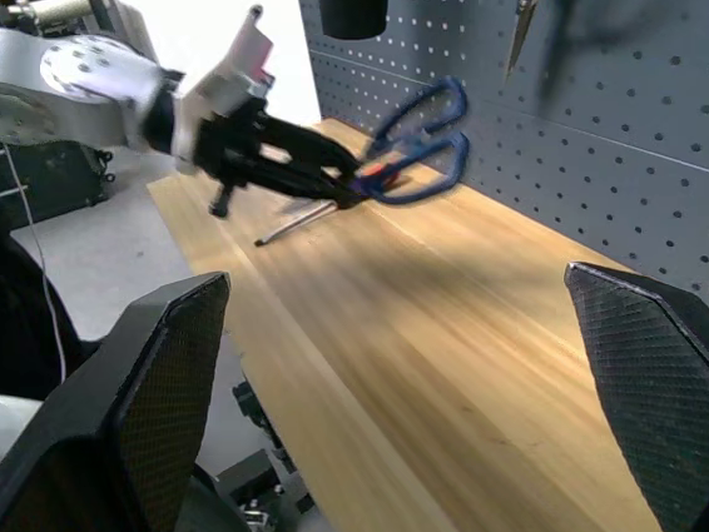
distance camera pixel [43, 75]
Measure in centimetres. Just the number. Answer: 30.1
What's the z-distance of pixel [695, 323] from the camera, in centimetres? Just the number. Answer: 7.0
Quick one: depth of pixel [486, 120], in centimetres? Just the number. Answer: 46.1
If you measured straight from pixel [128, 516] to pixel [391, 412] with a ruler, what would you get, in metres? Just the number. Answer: 0.273
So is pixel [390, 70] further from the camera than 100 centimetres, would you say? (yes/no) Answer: no
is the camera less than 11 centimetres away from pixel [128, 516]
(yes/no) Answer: yes
